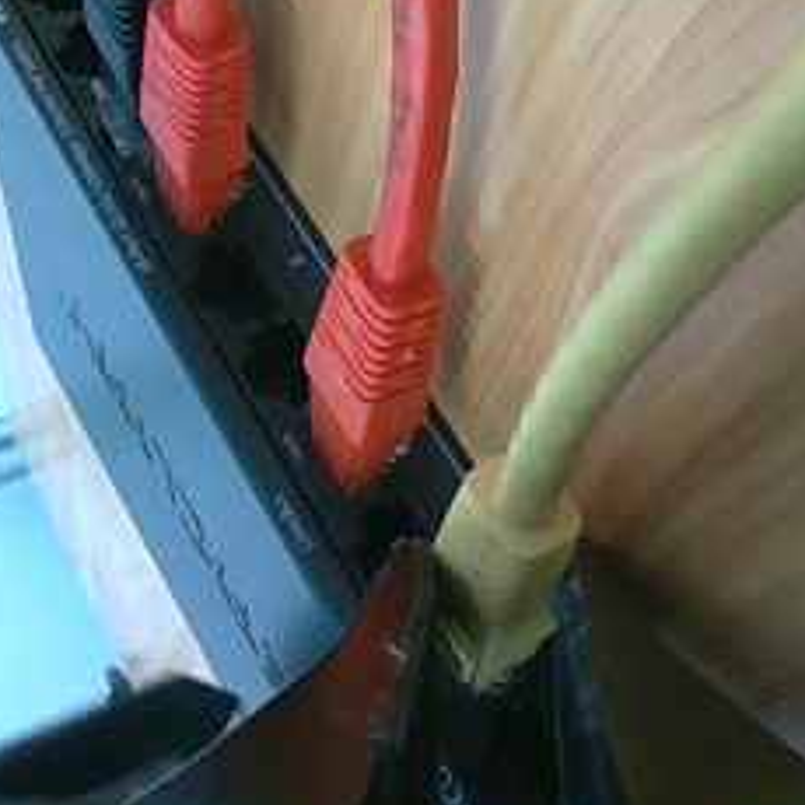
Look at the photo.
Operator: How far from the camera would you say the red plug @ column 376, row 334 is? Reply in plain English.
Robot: 14.2 centimetres, roughly.
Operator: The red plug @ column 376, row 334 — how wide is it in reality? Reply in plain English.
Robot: Around 1.4 centimetres, I'd say.
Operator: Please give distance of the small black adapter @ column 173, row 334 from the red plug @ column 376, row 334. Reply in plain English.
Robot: Roughly 4.1 centimetres in a straight line.
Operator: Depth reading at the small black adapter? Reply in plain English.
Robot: Looks like 17.2 centimetres.
